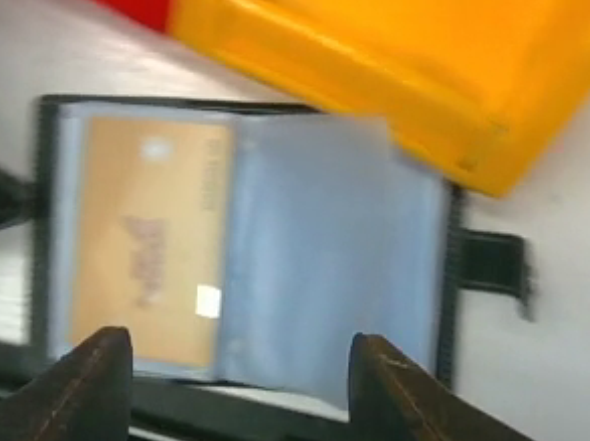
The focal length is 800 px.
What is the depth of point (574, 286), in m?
0.279
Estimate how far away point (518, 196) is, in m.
0.280
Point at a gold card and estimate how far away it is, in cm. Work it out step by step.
Position in the image: (158, 174)
Endpoints: (141, 359), (160, 120)
Apparent size = sqrt((160 - 141)^2 + (359 - 120)^2) = 240 px
Physical size ≈ 8.7 cm
Depth = focal length * physical size / apparent size = 800 * 8.7 / 240 = 29.0 cm
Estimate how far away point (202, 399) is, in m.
0.300
